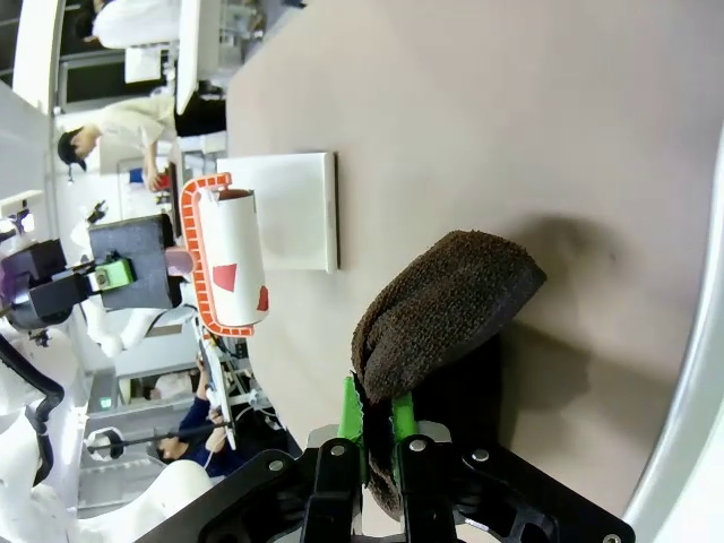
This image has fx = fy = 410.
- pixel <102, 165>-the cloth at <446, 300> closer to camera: the cloth at <446, 300>
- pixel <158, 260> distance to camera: 34.1 cm
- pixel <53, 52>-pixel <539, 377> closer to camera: pixel <539, 377>
